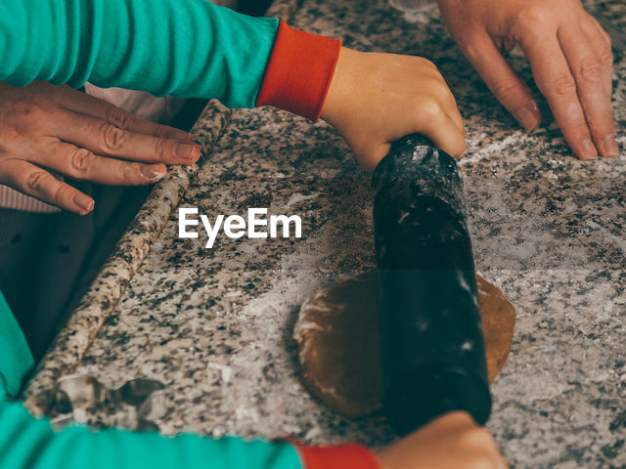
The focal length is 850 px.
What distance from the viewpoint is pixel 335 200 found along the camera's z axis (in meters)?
0.80

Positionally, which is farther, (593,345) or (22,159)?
(22,159)

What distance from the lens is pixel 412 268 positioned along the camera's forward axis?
630mm

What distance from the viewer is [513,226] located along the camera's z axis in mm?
770

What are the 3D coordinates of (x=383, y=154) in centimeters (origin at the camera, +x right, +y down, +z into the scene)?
(7, -7, 78)

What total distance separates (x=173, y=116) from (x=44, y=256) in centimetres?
26

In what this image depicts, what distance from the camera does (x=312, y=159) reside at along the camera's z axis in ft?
2.78

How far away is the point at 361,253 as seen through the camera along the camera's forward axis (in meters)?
0.75

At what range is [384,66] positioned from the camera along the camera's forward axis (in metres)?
0.82

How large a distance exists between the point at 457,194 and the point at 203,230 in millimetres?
233

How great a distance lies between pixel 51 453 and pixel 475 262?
399mm

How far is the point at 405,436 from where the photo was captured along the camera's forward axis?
1.89 feet

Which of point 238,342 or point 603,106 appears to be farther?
point 603,106

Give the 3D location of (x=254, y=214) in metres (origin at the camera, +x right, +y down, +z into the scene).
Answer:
(-0.05, -0.02, 0.79)

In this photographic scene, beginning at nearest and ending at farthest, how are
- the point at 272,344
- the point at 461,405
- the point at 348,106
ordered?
the point at 461,405 → the point at 272,344 → the point at 348,106

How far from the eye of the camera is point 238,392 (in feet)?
2.11

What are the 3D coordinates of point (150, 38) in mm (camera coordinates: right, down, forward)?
(-154, -186, 806)

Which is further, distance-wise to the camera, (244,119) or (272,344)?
(244,119)

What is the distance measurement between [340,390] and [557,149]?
380 millimetres

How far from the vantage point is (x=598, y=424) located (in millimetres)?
610

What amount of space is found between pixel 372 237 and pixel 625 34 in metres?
0.45

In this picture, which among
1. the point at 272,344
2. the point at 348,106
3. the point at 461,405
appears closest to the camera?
the point at 461,405

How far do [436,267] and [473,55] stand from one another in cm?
36
